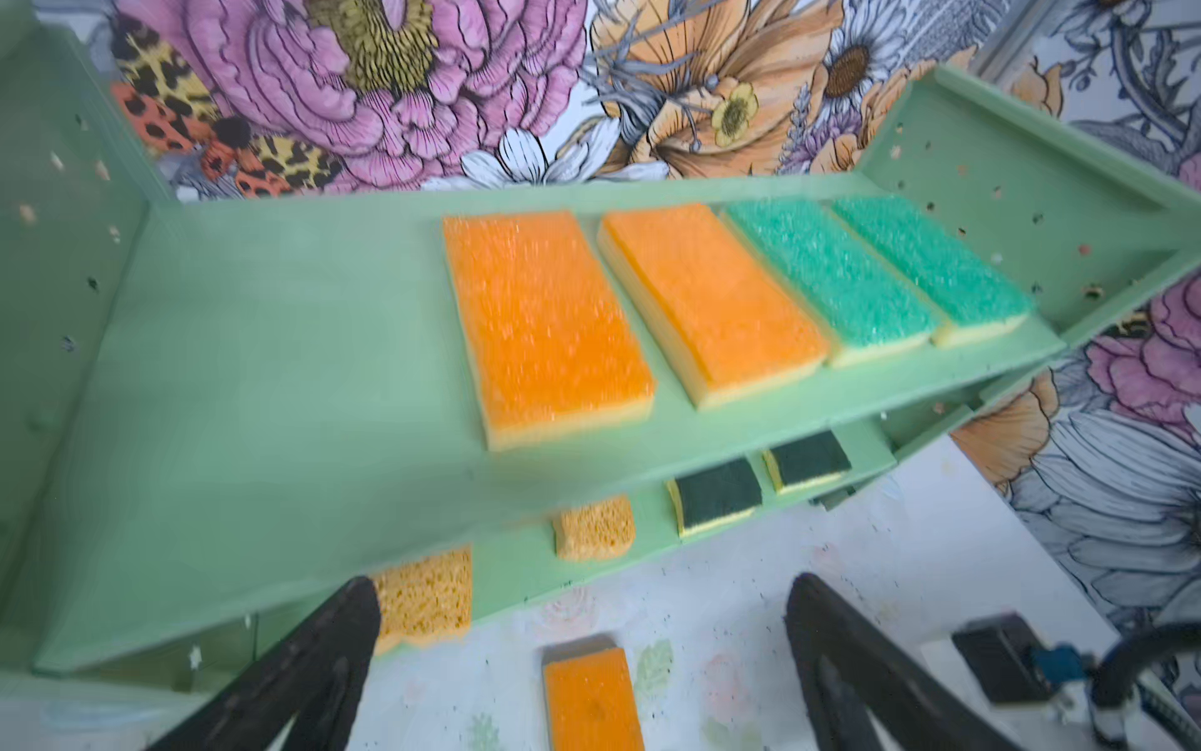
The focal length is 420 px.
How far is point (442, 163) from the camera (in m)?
0.437
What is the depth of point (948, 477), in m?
0.543
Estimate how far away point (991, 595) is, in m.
0.457
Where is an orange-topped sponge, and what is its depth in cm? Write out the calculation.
Position in the image: (560, 368)
Opposite edges: (465, 335), (618, 302)
Span in the image = √((618 − 465)² + (335 − 302)²) = 157 px
Real span ≈ 6.8 cm
Depth = focal length × real span / span in the image = 420 × 6.8 / 157 = 18.2 cm
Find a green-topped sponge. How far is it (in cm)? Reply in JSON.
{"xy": [986, 306], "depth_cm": 23.9}
